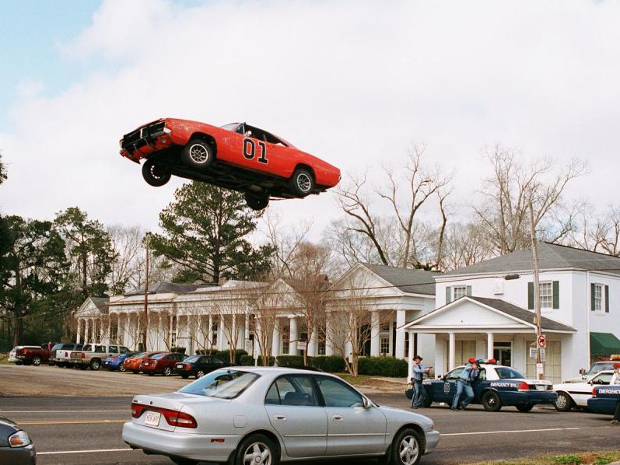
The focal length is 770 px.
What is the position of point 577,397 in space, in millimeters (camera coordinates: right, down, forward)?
(8710, 5380, 24878)

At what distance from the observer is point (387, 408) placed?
10816 mm

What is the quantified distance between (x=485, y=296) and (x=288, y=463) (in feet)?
114

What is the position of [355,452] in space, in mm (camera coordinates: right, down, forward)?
(605, 2905, 10106)

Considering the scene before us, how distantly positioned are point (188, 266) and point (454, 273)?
3955 centimetres

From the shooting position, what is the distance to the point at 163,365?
46763 millimetres

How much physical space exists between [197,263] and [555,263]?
4585 cm

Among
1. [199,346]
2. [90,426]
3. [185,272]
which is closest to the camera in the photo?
[90,426]

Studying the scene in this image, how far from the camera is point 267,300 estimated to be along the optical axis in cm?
4942

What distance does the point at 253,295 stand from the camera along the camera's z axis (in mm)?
50456

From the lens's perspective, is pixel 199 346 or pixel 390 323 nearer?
pixel 390 323

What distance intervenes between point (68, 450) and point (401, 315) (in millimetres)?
39231

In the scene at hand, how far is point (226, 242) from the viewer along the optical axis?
78232 mm

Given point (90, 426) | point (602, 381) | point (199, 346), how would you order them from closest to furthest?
point (90, 426) → point (602, 381) → point (199, 346)

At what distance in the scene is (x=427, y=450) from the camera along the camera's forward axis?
35.9 ft

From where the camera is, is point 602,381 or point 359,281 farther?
point 359,281

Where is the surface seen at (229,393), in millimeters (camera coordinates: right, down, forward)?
(-996, 1978, 9458)

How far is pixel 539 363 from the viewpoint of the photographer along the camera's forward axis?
31917mm

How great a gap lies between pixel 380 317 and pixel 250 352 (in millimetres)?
14188

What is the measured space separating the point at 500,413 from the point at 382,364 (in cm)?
2348

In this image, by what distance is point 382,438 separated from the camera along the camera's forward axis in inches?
410

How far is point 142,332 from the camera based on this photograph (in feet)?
218
